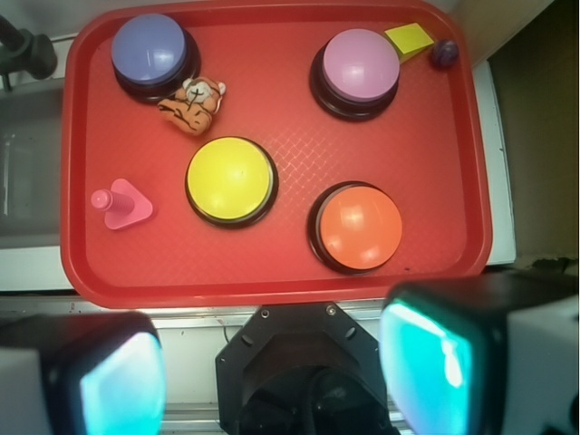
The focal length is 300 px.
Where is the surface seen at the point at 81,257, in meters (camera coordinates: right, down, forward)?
(-0.185, 0.034, 0.276)

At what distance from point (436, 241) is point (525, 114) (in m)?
0.160

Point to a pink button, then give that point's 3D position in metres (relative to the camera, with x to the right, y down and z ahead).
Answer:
(359,64), at (0.078, -0.146, 0.271)

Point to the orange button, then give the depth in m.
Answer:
(359, 226), 0.258 m

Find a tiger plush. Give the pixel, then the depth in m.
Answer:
(192, 102), 0.273 m

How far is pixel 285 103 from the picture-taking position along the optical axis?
0.300 m

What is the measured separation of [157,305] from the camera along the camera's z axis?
10.67 inches

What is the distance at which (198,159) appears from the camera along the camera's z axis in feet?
0.864

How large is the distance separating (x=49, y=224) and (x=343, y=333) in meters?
0.308

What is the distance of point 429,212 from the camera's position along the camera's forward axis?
11.65 inches

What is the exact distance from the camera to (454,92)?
0.300 metres

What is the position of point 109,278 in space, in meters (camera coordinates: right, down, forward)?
(-0.160, 0.055, 0.281)

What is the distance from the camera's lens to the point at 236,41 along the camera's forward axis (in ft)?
0.990

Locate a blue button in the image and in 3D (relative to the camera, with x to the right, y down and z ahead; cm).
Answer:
[149, 50], at (-11.8, -16.1, 26.9)

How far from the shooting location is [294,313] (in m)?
0.274

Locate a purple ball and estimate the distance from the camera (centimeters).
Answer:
(443, 53), 28.8 centimeters

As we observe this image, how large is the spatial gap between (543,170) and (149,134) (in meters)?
0.388

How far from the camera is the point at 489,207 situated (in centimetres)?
28.0

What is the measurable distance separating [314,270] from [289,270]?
0.025 meters

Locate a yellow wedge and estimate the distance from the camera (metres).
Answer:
(410, 39), 0.295 metres
